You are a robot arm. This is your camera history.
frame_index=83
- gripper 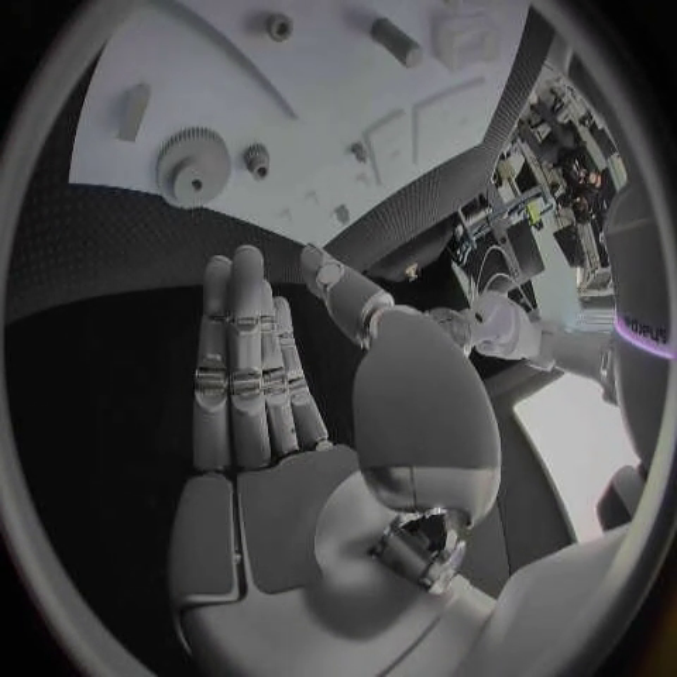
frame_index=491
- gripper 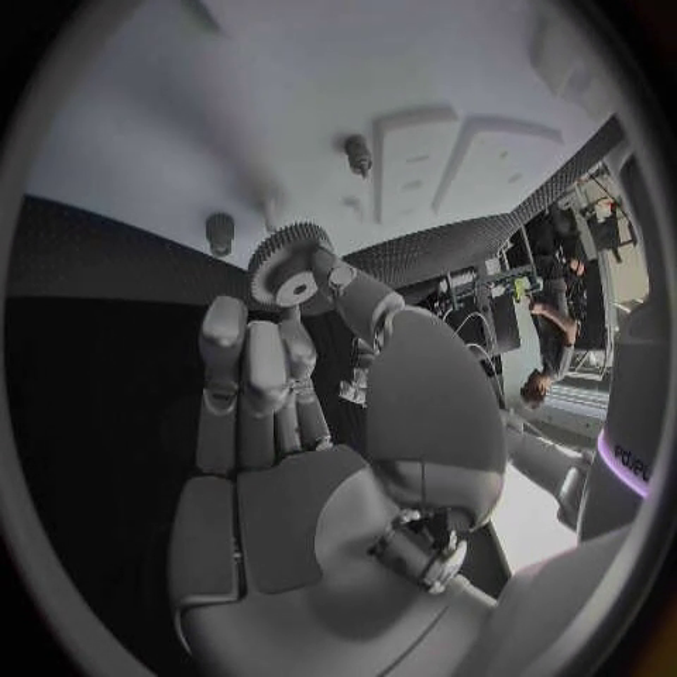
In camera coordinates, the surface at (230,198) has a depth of 10.5 cm.
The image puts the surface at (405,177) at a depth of 11.7 cm.
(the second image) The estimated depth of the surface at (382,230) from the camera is 20.7 cm.
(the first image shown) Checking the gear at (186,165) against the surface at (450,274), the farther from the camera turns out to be the surface at (450,274).
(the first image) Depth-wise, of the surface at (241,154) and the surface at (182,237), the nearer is the surface at (241,154).
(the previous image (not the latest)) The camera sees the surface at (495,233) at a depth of 84.3 cm.
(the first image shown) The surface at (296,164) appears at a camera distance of 16.5 cm.
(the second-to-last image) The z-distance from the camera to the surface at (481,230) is 95.3 cm.
